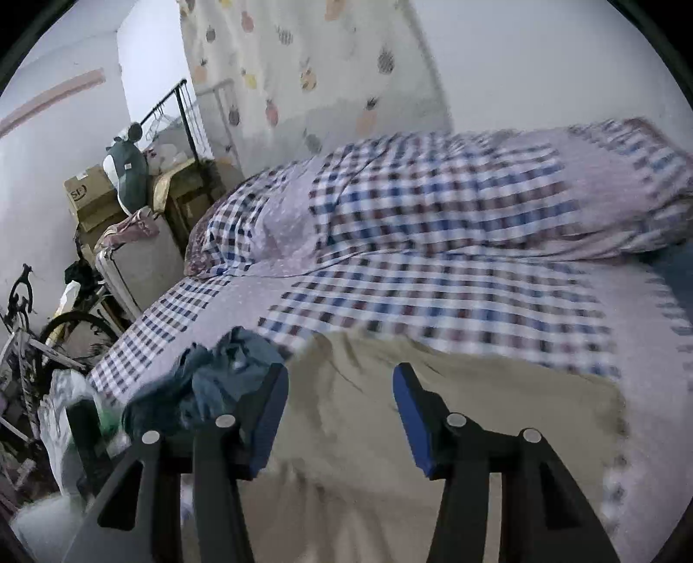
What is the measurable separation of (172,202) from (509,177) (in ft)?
4.702

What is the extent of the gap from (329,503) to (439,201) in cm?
58.5

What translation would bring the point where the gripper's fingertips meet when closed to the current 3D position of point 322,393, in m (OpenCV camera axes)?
(-0.030, 0.105, 0.257)

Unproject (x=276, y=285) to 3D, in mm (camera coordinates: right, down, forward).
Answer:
(-172, -38, 689)

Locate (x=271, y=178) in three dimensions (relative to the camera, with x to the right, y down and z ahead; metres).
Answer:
(-0.271, -0.468, 0.924)

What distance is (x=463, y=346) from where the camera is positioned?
1.241 ft

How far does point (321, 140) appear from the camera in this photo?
39.13 inches

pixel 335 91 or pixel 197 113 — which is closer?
pixel 335 91

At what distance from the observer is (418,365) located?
36.6cm

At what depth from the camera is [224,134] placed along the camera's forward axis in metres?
1.134

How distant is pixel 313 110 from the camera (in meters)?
0.912

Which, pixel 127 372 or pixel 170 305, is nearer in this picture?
pixel 127 372

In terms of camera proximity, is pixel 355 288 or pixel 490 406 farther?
pixel 355 288

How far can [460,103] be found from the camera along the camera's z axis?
692mm

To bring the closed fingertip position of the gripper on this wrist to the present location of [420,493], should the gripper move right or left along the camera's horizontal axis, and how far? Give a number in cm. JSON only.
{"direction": "right", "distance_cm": 8.7}

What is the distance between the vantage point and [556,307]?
0.383m

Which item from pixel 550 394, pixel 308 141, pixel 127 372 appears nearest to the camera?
pixel 550 394

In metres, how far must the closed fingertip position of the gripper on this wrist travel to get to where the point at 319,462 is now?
0.242

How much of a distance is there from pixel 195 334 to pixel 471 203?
2.377 feet

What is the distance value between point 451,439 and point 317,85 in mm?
1208

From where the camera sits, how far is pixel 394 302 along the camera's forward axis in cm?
50.7

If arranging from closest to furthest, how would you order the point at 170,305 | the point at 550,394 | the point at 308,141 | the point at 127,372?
1. the point at 550,394
2. the point at 127,372
3. the point at 170,305
4. the point at 308,141

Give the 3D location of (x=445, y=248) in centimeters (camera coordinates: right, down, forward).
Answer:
(24.0, -12.0, 58.2)

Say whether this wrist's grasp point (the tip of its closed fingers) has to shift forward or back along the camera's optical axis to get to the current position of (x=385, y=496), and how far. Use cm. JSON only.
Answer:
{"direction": "forward", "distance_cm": 11.0}

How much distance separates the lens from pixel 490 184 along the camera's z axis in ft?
1.570

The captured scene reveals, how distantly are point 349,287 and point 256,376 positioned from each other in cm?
29.7

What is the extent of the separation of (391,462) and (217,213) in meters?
0.884
